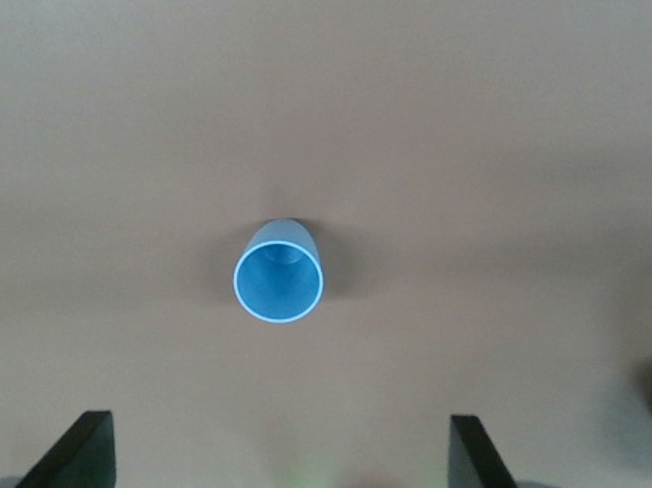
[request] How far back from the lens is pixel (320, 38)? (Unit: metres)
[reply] It's about 0.532 metres away.
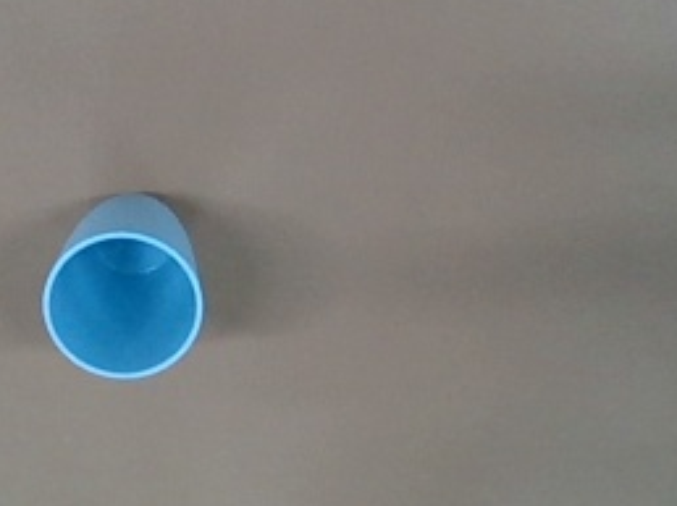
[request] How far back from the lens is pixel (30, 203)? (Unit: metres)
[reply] It's about 0.581 metres away.
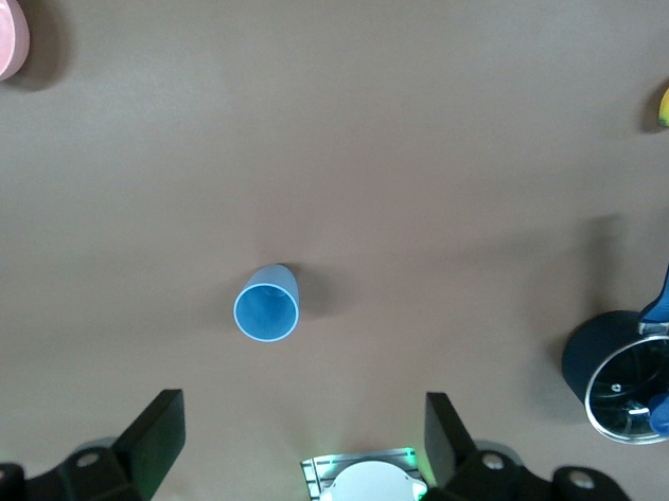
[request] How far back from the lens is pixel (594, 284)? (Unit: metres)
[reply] It's about 0.589 metres away.
